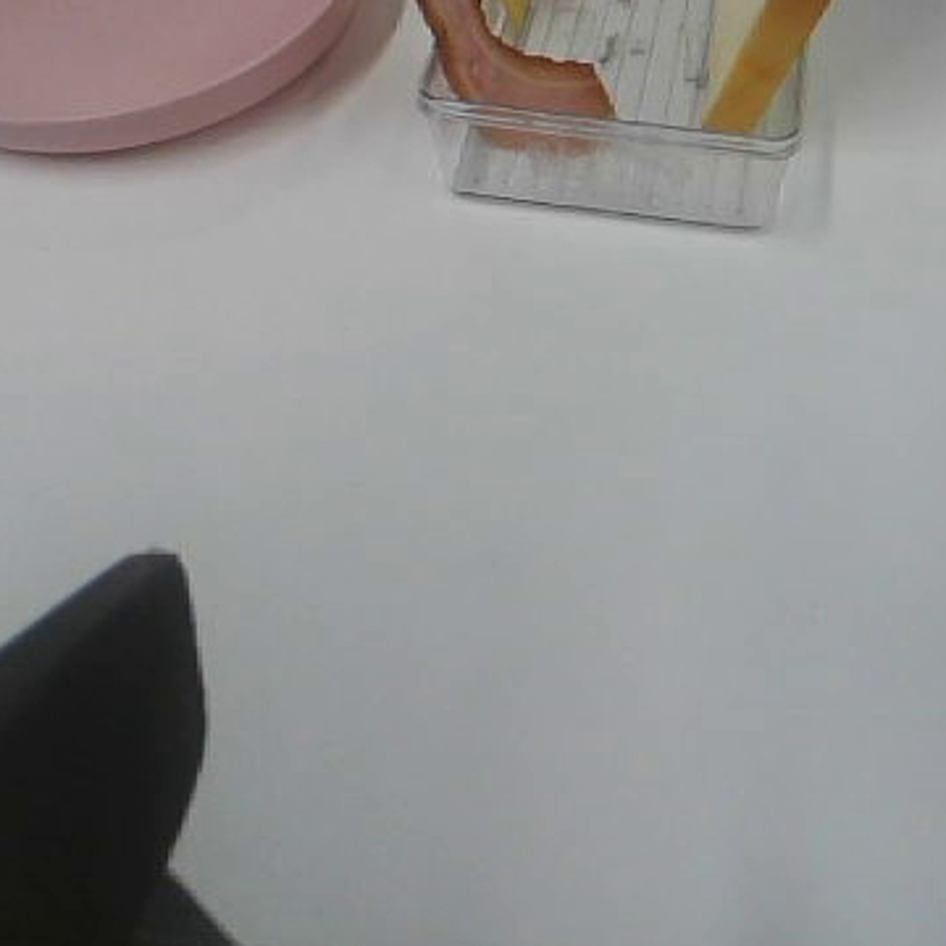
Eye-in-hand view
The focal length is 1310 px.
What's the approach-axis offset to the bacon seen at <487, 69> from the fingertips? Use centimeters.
36.2
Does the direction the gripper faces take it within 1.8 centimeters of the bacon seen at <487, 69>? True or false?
False
